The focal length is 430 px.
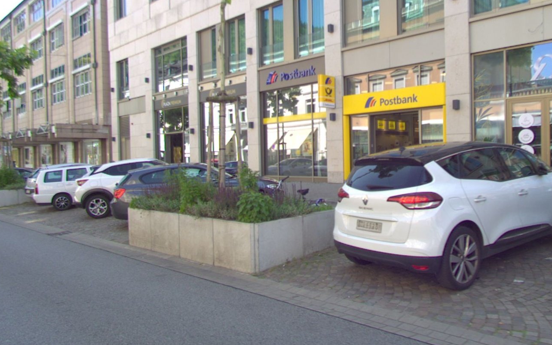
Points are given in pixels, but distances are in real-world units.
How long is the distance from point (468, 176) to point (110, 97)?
1190 inches

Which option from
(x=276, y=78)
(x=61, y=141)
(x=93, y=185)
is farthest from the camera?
(x=61, y=141)

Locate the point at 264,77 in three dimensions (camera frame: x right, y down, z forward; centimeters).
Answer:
(-48, -411, 1912)

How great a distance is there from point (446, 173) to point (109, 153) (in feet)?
99.0

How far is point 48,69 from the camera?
3946cm

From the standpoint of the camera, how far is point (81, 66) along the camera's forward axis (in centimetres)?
3370

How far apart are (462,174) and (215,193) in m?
3.68

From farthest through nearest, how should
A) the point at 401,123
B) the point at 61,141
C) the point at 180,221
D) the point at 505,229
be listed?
the point at 61,141 > the point at 401,123 > the point at 180,221 > the point at 505,229

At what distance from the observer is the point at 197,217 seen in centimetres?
676

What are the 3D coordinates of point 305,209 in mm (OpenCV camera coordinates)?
(465, 557, 6725)

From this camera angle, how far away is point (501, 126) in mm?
11922

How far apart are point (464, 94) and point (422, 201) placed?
9.09 metres

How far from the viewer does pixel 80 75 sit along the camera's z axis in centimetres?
3444

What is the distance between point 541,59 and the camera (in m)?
11.0

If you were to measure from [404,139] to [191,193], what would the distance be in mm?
17760

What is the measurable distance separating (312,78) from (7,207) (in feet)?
43.0

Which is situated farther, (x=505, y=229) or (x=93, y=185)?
(x=93, y=185)

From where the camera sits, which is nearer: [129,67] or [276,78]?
[276,78]

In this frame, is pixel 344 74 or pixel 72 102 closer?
pixel 344 74

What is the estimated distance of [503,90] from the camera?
1176 centimetres

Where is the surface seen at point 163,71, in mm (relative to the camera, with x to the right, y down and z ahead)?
(-6595, -5873, 26081)

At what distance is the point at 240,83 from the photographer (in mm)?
20543

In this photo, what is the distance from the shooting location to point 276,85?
1851 centimetres
